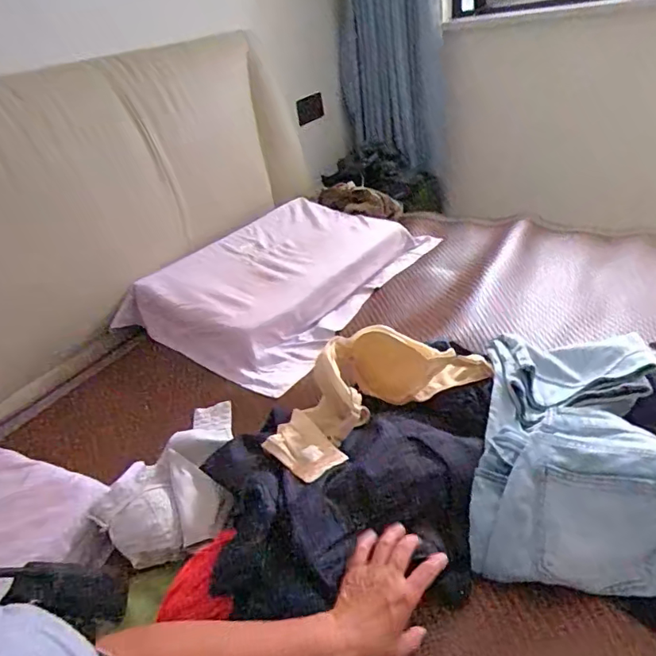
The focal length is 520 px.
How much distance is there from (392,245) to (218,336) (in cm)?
51.9

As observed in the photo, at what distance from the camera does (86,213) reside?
4.802ft

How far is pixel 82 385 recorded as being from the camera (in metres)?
1.020

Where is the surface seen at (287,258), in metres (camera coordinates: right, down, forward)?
(-0.099, -0.172, 1.287)

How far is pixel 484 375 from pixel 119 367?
711 mm

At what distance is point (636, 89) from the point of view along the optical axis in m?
1.845

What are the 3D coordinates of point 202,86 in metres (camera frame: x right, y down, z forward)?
(-0.304, -0.583, 1.256)

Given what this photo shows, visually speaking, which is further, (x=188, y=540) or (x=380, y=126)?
(x=380, y=126)

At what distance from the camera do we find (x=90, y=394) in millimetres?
1014

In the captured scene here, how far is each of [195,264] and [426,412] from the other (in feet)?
2.415

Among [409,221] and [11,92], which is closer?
[11,92]

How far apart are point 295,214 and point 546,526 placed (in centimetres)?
104.2

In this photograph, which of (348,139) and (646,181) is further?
(348,139)

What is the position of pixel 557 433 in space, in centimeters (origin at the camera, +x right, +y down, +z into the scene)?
(28.5, 13.1, 64.7)

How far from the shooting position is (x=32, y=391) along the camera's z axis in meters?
1.017

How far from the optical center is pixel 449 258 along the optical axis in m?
1.333

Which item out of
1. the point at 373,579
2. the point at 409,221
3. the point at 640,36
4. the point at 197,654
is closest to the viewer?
the point at 197,654

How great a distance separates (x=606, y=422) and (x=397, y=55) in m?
1.881

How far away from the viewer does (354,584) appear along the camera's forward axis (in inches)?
19.88

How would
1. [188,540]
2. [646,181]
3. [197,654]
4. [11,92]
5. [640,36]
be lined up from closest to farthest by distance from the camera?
1. [197,654]
2. [188,540]
3. [11,92]
4. [640,36]
5. [646,181]

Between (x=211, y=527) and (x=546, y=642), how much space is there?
40.6cm

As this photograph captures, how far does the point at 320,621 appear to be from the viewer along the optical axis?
464 millimetres

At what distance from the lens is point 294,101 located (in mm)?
2179
